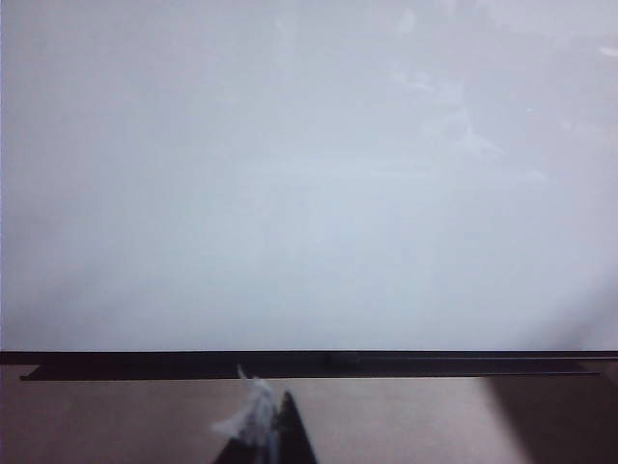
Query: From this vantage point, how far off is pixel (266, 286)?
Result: Estimated at 41.9 centimetres.
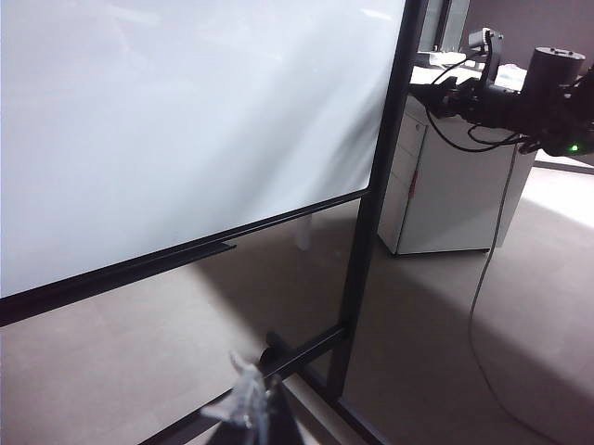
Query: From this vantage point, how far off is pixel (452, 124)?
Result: Estimated at 162.3 centimetres.
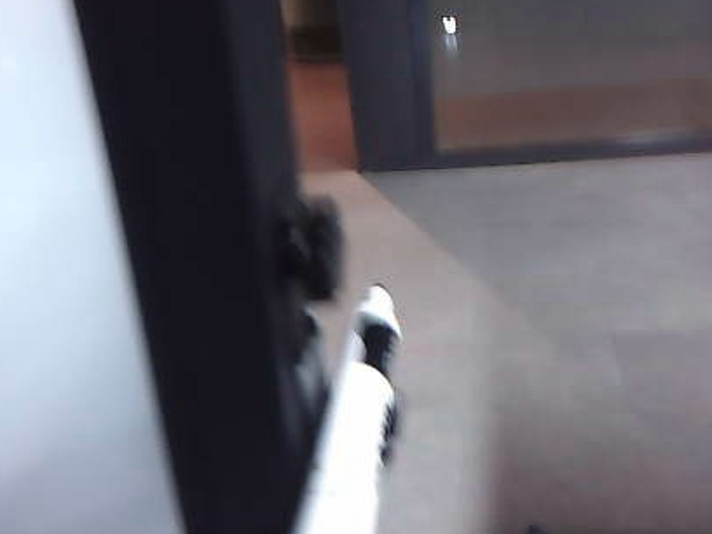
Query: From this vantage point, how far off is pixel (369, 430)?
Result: Estimated at 19.7 centimetres.
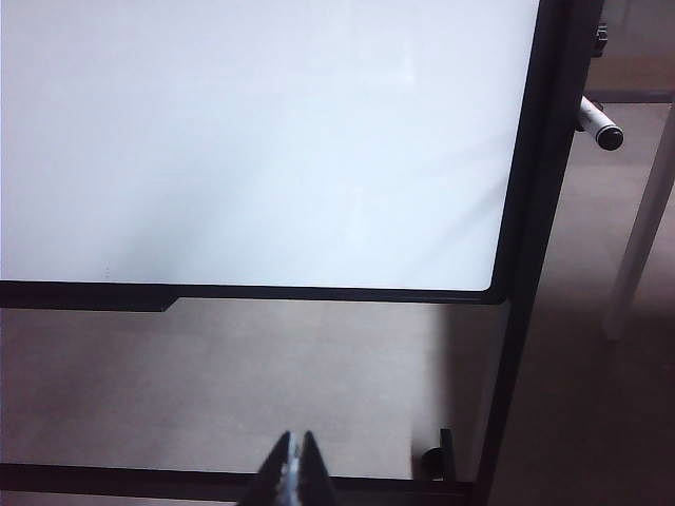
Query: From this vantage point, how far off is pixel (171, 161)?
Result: Estimated at 40.6 centimetres.
